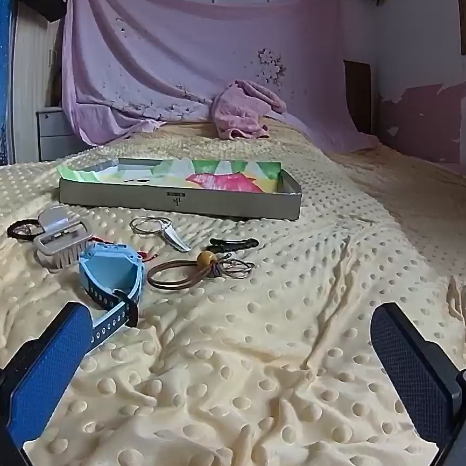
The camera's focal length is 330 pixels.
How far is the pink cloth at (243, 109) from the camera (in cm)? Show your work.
True span ≈ 35.3 cm
Edge pixels: (211, 109), (286, 109)
Apparent span = 286 - 211 = 75 px
Distance from the camera = focal length × true span / apparent span = 330 × 35.3 / 75 = 155.3 cm
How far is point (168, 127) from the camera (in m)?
1.470
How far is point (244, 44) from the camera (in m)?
1.768
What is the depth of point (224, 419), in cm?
14.4
